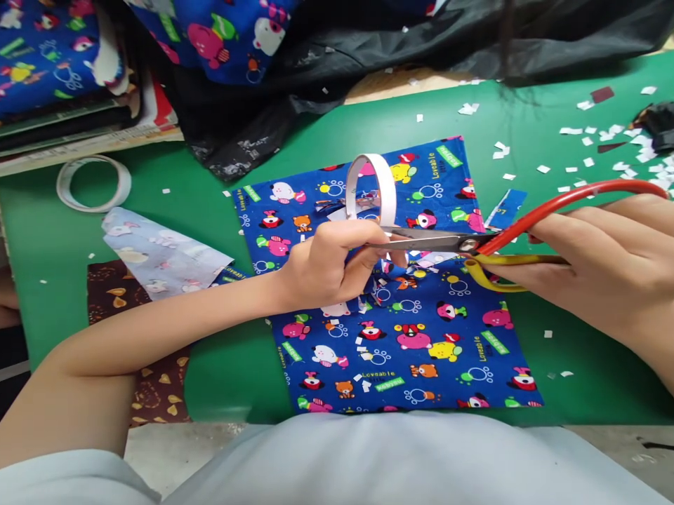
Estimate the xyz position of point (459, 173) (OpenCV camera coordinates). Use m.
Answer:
(0.099, -0.085, 0.186)

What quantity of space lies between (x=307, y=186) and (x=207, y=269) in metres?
0.145

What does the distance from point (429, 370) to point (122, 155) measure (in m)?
0.427

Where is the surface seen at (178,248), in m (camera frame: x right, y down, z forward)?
(-0.153, -0.006, 0.208)

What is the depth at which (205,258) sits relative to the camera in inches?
8.44

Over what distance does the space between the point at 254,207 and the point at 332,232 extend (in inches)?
5.73

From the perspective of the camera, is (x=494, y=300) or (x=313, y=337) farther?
(x=313, y=337)

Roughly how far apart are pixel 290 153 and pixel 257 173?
4.1 cm

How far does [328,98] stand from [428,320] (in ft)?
0.927

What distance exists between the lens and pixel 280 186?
0.209 metres

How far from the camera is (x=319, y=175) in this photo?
0.204m

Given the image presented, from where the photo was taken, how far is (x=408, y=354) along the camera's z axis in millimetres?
206

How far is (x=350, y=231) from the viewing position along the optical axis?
10.5 centimetres

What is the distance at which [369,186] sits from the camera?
0.200m

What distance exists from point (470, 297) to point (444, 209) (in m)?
0.103

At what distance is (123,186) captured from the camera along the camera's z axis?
23.5 centimetres

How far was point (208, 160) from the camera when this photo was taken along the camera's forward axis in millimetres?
225

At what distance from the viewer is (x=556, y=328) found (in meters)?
0.204

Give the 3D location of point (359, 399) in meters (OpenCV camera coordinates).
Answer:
(0.020, 0.181, 0.208)
